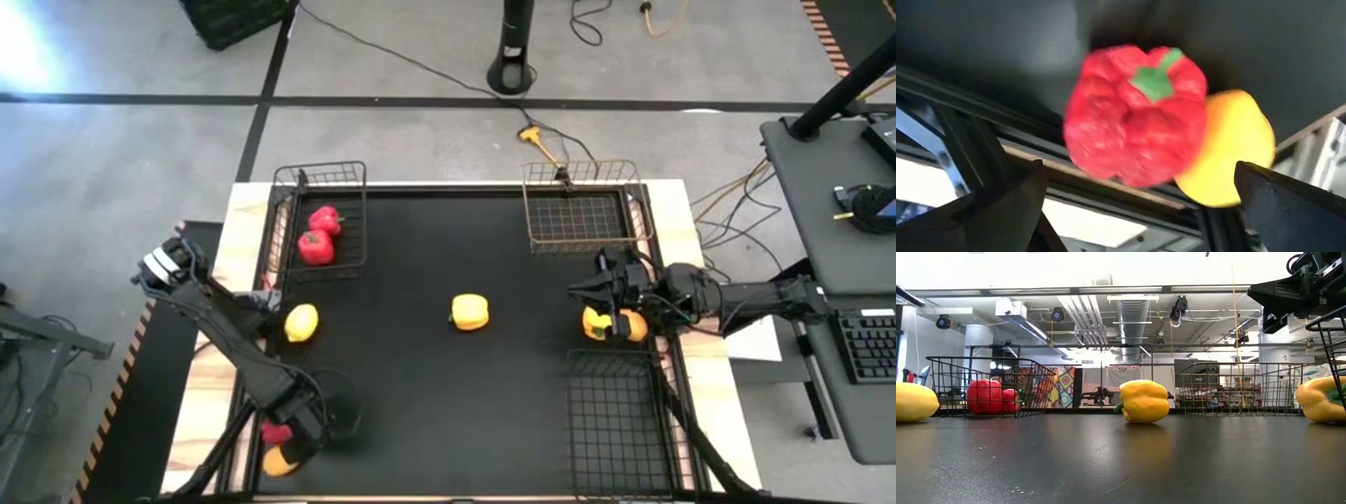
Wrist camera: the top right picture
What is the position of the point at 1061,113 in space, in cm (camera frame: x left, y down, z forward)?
(3.9, -0.8, 16.2)

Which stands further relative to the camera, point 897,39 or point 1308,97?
point 1308,97

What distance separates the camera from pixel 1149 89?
0.11 meters

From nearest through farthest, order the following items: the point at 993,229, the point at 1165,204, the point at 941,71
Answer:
the point at 993,229, the point at 941,71, the point at 1165,204

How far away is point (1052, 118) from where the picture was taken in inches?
6.51

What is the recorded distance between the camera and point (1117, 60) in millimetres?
114

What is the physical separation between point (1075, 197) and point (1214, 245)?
0.13m

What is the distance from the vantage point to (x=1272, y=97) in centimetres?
15.5

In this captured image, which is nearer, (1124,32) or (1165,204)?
(1124,32)

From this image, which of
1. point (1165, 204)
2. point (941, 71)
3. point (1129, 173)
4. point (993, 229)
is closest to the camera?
point (993, 229)

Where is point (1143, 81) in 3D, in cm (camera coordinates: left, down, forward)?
(-1.0, -2.0, 11.1)

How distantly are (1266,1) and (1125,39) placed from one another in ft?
0.22

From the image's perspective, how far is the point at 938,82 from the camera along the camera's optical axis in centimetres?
14.1

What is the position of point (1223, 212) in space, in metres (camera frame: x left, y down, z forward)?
(-0.094, 0.079, 0.226)

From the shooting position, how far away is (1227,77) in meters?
0.14

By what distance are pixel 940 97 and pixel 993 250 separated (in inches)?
4.42

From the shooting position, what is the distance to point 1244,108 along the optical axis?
132 millimetres

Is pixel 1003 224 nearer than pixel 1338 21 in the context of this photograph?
Yes

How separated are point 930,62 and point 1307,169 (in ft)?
0.85

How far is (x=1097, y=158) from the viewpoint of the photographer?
114 millimetres

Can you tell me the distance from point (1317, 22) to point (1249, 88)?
0.144 ft

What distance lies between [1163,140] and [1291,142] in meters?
0.14

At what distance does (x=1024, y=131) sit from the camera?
0.16 meters
